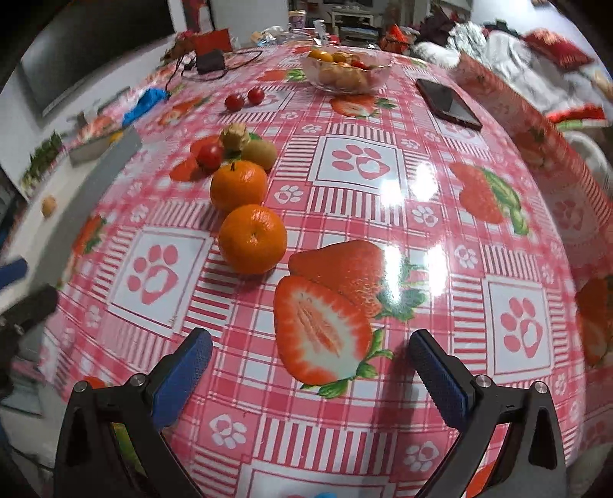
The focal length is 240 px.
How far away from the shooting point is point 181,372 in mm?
76

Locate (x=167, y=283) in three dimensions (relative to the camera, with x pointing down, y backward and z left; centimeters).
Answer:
(1.3, -12.8, 8.8)

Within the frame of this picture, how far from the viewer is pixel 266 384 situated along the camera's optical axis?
0.333 ft

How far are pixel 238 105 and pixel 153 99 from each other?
232 mm

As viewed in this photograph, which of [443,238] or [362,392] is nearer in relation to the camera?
[362,392]

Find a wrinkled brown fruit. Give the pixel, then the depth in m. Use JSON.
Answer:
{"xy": [235, 137], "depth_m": 0.168}

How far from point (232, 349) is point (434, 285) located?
11.7 centimetres

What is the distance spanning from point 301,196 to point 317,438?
0.474ft

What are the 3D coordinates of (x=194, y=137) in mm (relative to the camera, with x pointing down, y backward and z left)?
(-134, -207, 123)

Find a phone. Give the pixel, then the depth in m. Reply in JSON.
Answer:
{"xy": [448, 103], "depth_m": 0.238}

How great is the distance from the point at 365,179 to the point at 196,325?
0.490 ft

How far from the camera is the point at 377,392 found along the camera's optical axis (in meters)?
0.098

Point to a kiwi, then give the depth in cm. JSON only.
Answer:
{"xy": [260, 154], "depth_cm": 15.5}

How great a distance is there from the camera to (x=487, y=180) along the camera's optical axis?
0.556 feet

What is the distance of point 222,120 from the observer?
0.221 metres

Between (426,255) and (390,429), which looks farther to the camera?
(426,255)

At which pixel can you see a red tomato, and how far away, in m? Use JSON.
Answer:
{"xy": [210, 156], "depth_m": 0.163}

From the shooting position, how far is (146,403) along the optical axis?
54 mm

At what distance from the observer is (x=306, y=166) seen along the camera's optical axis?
0.565 ft

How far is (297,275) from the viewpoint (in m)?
0.128

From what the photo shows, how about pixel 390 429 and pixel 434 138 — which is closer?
pixel 390 429
